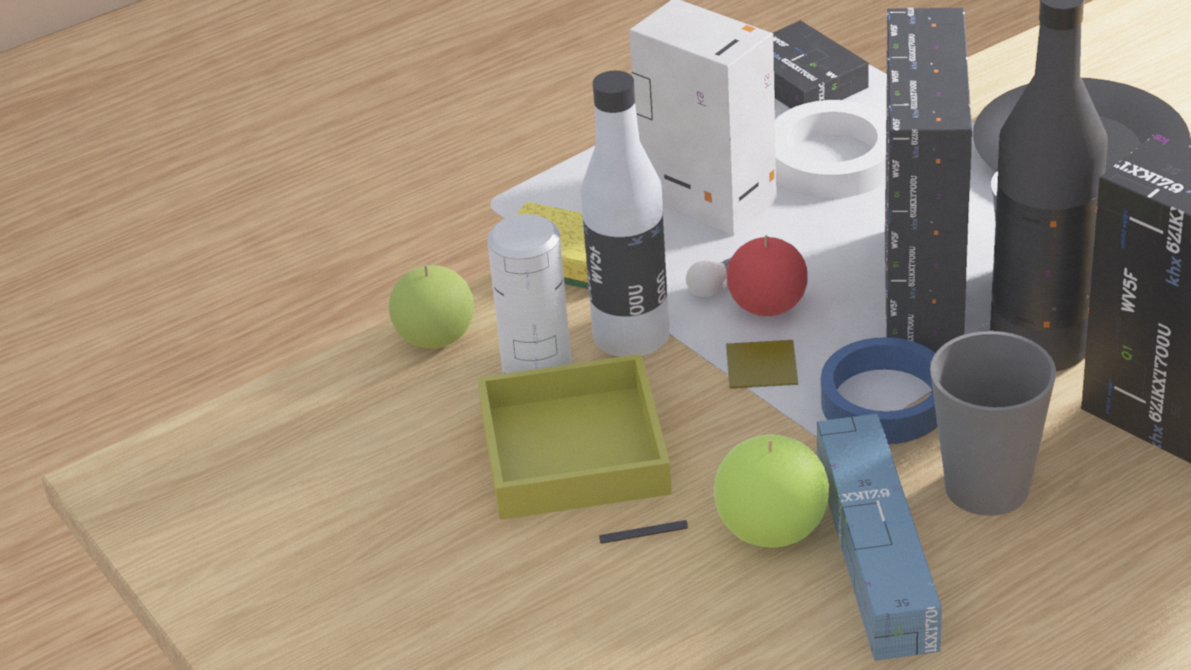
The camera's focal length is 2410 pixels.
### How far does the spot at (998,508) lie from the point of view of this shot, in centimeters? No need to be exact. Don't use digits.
one hundred sixty-eight centimetres

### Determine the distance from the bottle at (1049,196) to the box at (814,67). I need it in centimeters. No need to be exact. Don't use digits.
forty-four centimetres

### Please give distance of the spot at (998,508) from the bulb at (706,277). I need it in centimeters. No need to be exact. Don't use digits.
thirty-two centimetres

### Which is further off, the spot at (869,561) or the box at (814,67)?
the box at (814,67)

